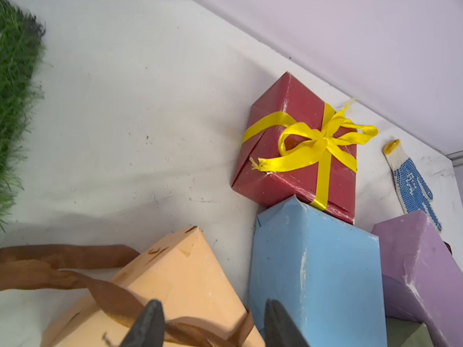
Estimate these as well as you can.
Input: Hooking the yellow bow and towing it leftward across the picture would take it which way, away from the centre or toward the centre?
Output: toward the centre
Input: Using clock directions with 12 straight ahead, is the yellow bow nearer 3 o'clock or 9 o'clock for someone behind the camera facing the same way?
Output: 3 o'clock
